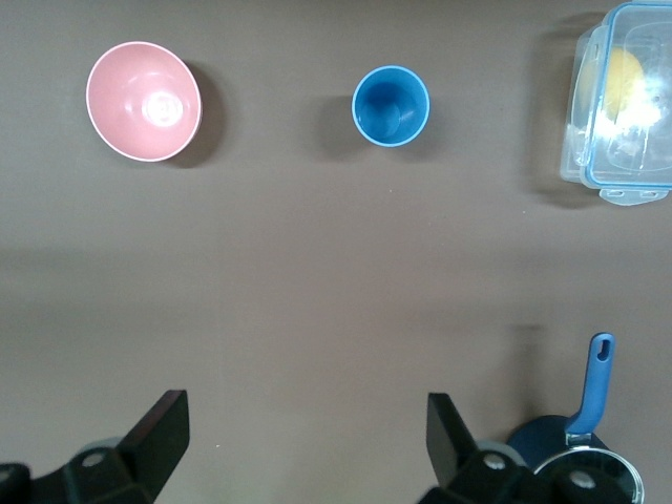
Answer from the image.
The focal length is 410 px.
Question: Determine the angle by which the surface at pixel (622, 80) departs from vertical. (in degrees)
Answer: approx. 81°

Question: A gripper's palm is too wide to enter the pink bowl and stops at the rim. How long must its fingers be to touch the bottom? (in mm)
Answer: approx. 39 mm

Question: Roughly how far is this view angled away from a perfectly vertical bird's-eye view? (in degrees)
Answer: approx. 12°

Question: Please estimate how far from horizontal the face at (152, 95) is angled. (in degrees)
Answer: approx. 10°

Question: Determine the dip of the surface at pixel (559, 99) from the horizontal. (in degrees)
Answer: approx. 0°

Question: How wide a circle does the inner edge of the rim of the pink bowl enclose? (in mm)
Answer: approx. 124 mm

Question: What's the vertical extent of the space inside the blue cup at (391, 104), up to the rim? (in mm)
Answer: approx. 100 mm

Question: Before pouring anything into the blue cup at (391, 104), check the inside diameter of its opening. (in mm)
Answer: approx. 76 mm

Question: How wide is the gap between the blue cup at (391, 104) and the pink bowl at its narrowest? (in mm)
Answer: approx. 186 mm

